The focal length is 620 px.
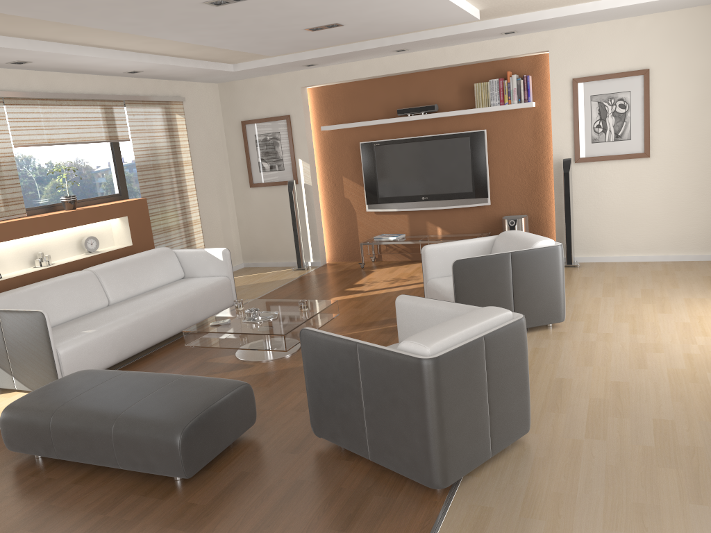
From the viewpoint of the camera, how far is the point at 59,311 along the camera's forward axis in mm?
5012

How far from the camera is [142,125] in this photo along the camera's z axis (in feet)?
22.6

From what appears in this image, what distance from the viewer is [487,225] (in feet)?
24.5

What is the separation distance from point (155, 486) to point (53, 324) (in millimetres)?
2441

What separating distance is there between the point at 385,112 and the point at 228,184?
2.37 metres

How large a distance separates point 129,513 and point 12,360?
2.20m

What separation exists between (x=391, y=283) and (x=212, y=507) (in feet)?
13.8

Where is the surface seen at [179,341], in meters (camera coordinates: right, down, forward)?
(-1.56, 0.67, 5.46)

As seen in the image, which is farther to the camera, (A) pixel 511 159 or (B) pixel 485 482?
(A) pixel 511 159

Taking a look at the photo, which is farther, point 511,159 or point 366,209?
point 366,209

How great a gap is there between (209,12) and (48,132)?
101 inches

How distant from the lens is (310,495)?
285cm

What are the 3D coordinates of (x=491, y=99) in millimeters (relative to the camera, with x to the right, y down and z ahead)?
(1543, -1889, 6964)

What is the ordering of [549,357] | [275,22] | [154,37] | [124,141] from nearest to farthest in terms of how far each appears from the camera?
[549,357], [275,22], [154,37], [124,141]

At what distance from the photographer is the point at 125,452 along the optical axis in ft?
10.1

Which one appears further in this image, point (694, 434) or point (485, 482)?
point (694, 434)

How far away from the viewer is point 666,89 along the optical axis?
6199 mm

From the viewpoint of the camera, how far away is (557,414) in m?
3.39

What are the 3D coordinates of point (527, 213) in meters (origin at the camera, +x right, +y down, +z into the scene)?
(2.02, -0.63, 7.25)

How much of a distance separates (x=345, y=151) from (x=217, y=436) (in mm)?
5370

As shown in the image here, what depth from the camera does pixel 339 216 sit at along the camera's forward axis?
27.0 ft

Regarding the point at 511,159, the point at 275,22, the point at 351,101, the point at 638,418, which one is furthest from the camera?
the point at 351,101

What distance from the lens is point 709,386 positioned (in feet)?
11.6
